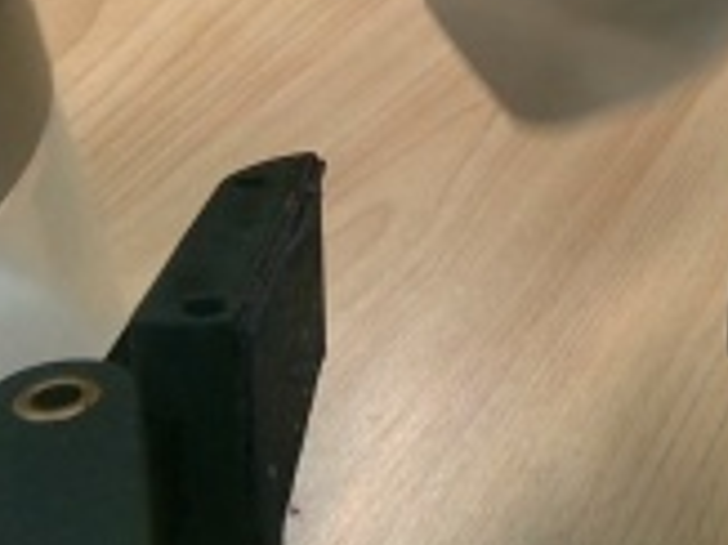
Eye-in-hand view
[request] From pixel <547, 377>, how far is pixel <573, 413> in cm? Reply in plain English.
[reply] About 0.9 cm apart.
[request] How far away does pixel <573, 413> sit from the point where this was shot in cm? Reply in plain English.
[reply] 16.6 cm, roughly.
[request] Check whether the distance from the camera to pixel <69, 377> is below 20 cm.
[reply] Yes
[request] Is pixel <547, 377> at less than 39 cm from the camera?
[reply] Yes
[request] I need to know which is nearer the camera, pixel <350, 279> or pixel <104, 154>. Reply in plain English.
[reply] Pretty sure it's pixel <350, 279>.
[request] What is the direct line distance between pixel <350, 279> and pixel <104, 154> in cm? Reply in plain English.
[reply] Estimated: 7.2 cm.
